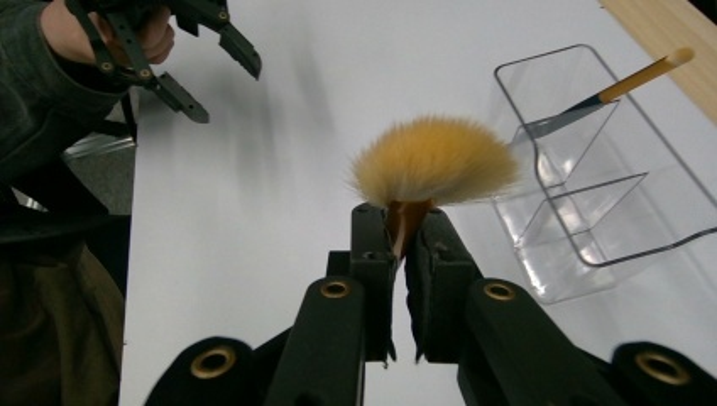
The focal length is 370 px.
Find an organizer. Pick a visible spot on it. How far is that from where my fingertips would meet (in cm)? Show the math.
Where the fingertips would meet: at (387, 224), depth ~ 11.2 cm
Organizer: at (607, 203), depth ~ 22.7 cm
Ahead = object depth - fingertip depth = 22.7 - 11.2 = 11.5 cm
Right of the fingertips ~ 14.7 cm
Down from the fingertips ~ -0.6 cm
Distance = sqrt(ahead**2 + right**2 + down**2) = sqrt(11.5**2 + 14.7**2 + (-0.6)**2) = 18.7 cm
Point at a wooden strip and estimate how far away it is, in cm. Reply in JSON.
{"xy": [665, 24], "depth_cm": 38.4}
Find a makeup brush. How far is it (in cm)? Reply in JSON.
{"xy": [437, 163], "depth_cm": 8.7}
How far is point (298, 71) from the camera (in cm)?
39.5
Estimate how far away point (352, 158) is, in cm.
33.4
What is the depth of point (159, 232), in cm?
32.6
